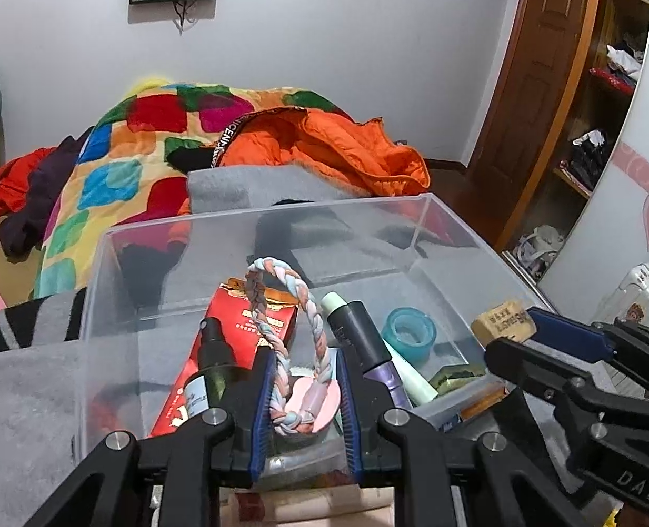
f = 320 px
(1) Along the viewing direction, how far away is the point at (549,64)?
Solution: 136.1 cm.
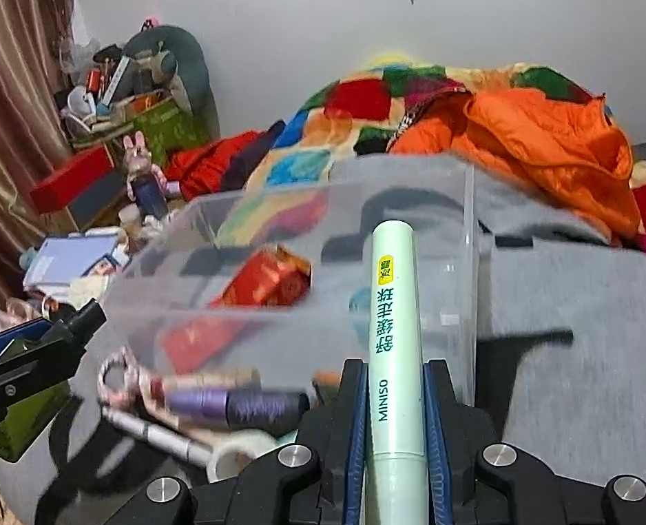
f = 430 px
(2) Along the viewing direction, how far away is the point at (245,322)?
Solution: 22.7 cm.
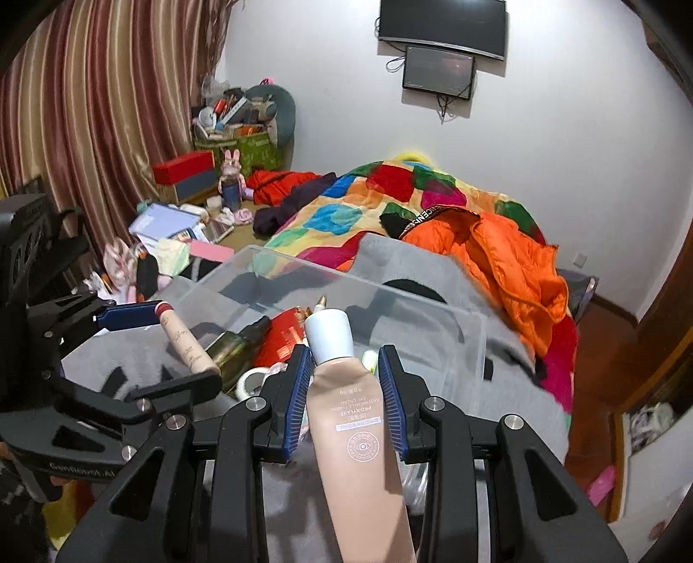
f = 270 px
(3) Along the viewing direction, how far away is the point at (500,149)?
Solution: 121.1 cm.
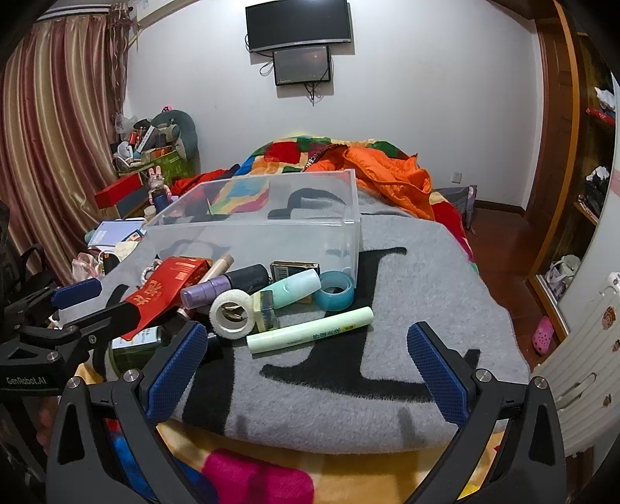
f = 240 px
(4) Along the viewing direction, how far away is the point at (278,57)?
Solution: 123.7 cm.
